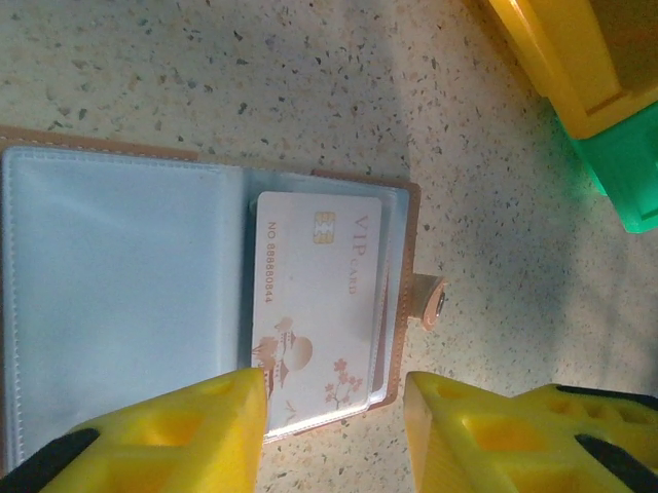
Which has more distance from the camera: the yellow bin near (560, 63) or pixel (455, 363)?
1. the yellow bin near (560, 63) 2. pixel (455, 363)
Answer: 2. pixel (455, 363)
distance from pixel (375, 376) to the yellow bin near (560, 63)?
1. 161 mm 2. 249 mm
Answer: 1. 161 mm
From pixel (60, 415), how far is pixel (532, 131)?
1. 479 mm 2. 884 mm 3. 259 mm
Answer: 3. 259 mm
Say whether pixel (550, 80) sits closer to the lens than pixel (335, 325) does.
1. No 2. Yes
Answer: 1. No
Which one is closer to the lens, pixel (375, 376) or pixel (60, 415), in this image?
1. pixel (375, 376) 2. pixel (60, 415)
Answer: 2. pixel (60, 415)
Determine whether pixel (532, 131) is located at a distance greater than 130 mm from the camera.
1. No 2. Yes
Answer: 2. Yes
Looking at this photo, what's the depth of pixel (156, 277)?
1. 232 mm 2. 115 mm
Answer: 2. 115 mm
What distance separates pixel (156, 277) from pixel (335, 325)?
1. 128 mm 2. 37 mm 3. 69 mm
Answer: 3. 69 mm
